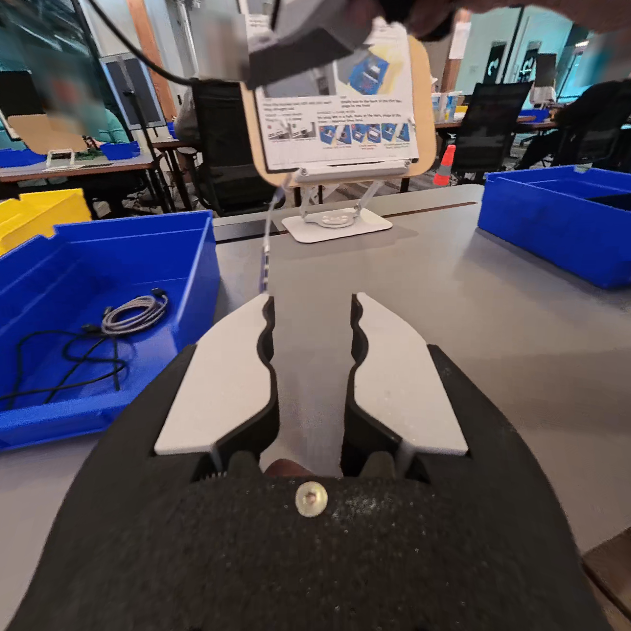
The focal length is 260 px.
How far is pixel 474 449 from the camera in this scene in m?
0.06

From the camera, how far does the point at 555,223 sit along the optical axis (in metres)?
0.41

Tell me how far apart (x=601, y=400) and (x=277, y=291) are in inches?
14.76

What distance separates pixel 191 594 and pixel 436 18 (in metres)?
0.34

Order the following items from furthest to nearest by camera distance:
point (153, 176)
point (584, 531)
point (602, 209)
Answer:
point (153, 176) > point (602, 209) > point (584, 531)

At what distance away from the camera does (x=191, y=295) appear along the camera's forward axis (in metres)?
0.23

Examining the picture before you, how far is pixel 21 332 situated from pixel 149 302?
125mm

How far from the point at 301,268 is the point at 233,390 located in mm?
395

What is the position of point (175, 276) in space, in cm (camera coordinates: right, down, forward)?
(-23.0, -6.4, 43.7)

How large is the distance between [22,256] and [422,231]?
2.084 feet

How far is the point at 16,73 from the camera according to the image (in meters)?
1.50

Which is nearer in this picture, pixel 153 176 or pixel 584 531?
pixel 584 531

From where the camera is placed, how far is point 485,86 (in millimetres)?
2132

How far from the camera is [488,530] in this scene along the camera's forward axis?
0.149 feet

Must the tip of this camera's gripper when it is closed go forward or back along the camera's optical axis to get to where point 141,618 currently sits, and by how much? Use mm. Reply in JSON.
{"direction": "back", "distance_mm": 106}

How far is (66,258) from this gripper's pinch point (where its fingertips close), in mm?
419

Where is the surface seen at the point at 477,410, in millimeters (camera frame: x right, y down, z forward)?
(43, 25, 70)

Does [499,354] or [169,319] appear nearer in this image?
[499,354]

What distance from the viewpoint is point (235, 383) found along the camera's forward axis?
77 millimetres

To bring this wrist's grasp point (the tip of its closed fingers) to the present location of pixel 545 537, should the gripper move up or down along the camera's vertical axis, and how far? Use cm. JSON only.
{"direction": "down", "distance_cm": 4.9}

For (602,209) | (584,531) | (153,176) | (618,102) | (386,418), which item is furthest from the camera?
(618,102)

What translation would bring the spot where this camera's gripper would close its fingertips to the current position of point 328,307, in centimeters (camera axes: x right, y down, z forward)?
(2.0, -0.2, 22.4)

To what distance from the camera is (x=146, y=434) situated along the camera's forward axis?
0.209 ft

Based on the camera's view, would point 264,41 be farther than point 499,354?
No

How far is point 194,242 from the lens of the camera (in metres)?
0.41

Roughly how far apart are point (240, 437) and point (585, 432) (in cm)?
29.4

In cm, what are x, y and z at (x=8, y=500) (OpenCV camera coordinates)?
(-22.4, 13.5, 19.4)
